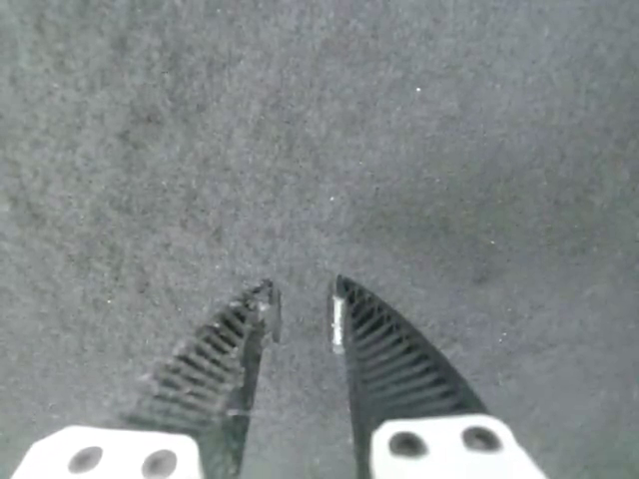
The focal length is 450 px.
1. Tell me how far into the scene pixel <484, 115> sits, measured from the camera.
~13.7 cm.
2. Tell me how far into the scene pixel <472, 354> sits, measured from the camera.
~17.3 cm.
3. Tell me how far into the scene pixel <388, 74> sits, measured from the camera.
~13.3 cm.
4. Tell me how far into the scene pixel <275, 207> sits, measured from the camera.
~15.0 cm.
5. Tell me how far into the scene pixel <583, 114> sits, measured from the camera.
~13.7 cm.
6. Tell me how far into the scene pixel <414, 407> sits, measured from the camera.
~8.6 cm.
